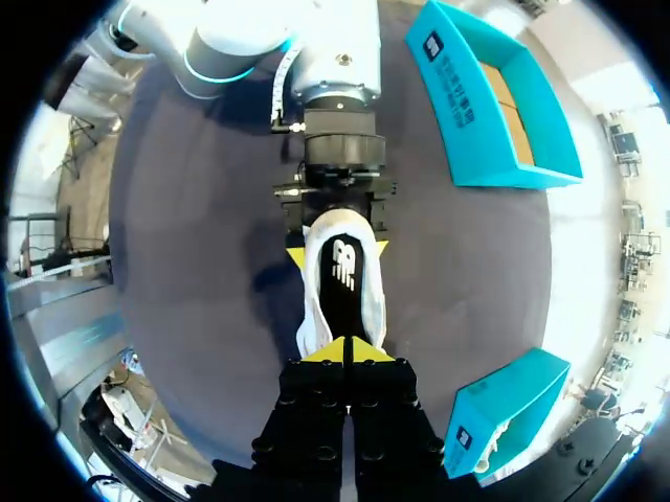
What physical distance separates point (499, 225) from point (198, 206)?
0.515 meters

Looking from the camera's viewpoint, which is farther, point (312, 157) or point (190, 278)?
point (190, 278)

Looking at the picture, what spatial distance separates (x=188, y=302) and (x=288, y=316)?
164mm

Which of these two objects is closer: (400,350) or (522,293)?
(400,350)

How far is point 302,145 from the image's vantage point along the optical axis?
281 mm

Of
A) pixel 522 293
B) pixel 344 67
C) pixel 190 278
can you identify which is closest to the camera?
pixel 344 67

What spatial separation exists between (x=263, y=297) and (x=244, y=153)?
0.211 meters

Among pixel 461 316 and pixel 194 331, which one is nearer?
pixel 194 331

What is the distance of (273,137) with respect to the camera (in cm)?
27.3

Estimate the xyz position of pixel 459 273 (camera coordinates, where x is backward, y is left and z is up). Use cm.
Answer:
(-33.7, -18.3, -2.7)

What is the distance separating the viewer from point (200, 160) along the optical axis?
0.256 m

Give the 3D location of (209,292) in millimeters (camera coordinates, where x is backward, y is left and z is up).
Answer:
(-275, 206, -52)

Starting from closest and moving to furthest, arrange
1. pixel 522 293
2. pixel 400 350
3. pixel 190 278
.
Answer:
pixel 190 278 < pixel 400 350 < pixel 522 293

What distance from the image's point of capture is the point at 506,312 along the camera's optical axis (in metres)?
0.368

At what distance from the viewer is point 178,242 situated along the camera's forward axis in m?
0.260

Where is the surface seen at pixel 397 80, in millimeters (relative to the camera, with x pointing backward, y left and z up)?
(-295, -85, 318)

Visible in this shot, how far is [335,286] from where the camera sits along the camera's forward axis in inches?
10.73

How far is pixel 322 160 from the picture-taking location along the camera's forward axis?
0.491 ft

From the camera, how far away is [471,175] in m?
0.277

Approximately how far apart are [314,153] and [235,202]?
7.14 inches

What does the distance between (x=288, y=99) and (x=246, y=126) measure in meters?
0.076

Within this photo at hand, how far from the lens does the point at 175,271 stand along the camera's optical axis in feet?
0.859

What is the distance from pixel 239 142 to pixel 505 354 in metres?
0.667
